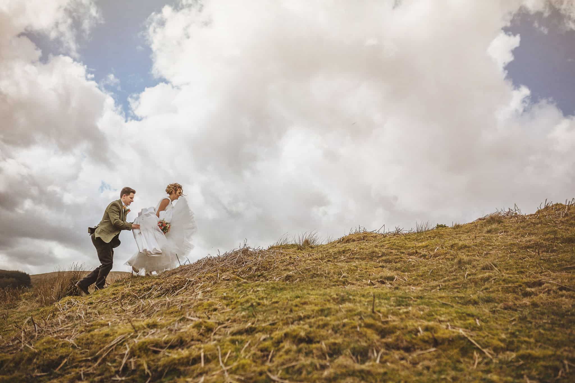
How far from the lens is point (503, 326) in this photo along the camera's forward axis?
3672 mm

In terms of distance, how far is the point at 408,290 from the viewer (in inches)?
195

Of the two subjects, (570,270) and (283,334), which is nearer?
(283,334)

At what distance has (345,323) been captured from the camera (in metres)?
3.58

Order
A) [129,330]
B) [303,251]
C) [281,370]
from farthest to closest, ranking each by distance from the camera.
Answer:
[303,251]
[129,330]
[281,370]

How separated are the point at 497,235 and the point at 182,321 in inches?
275

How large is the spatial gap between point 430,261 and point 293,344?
412 cm

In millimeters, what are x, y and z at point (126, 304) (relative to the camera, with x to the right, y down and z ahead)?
(-2938, 2058, 6277)

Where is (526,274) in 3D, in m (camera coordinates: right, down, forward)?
(3.65, 1.27, 5.25)

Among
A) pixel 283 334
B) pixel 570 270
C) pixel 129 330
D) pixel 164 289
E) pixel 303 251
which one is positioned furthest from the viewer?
pixel 303 251

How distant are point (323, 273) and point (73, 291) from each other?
7853 mm

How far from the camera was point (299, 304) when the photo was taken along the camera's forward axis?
4250 millimetres

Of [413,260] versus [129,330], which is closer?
[129,330]

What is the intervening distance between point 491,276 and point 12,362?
6.68m

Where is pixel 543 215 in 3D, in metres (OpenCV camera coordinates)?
(6.47, 0.61, 8.69)

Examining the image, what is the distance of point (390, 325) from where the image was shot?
3.51m

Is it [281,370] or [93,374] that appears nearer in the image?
[281,370]

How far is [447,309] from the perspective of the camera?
4051 millimetres

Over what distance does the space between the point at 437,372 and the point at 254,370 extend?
1545 mm

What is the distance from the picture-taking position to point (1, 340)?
17.7ft

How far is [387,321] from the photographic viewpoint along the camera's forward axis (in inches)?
143

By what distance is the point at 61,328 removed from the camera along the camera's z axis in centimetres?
509

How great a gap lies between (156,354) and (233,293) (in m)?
1.75
